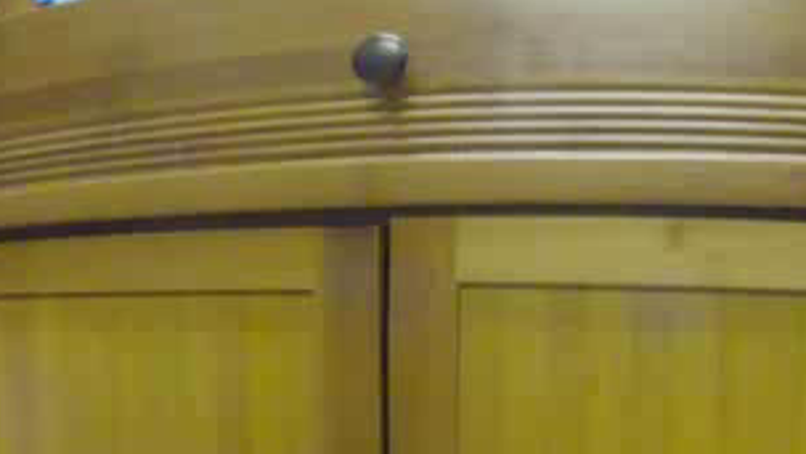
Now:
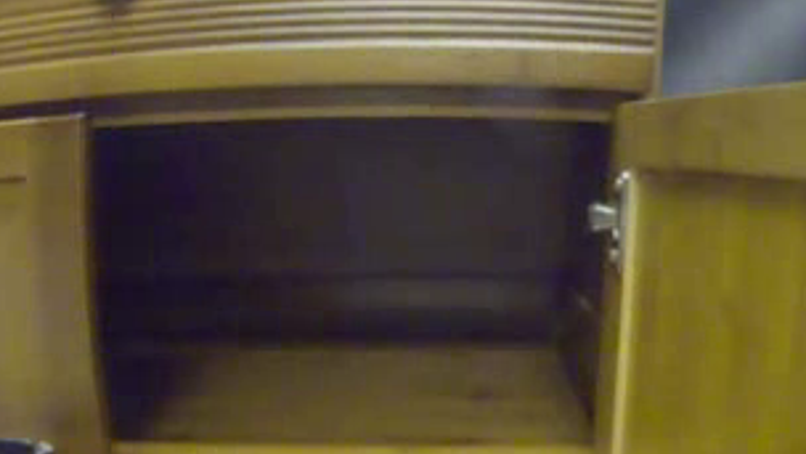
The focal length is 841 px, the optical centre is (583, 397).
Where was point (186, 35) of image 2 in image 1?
[481, 138]
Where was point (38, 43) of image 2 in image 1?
[299, 139]
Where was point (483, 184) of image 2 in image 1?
hidden
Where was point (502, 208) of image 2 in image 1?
hidden
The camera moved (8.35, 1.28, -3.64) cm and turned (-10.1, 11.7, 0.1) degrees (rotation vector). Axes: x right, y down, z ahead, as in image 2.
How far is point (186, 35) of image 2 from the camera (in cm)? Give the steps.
Same point in image 1: (481, 138)
Lens distortion: too large to triangulate
Depth by eye ≈ 35.9 cm
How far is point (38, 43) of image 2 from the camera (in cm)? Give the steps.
Same point in image 1: (299, 139)
Lens distortion: too large to triangulate
Depth by eye ≈ 34.5 cm
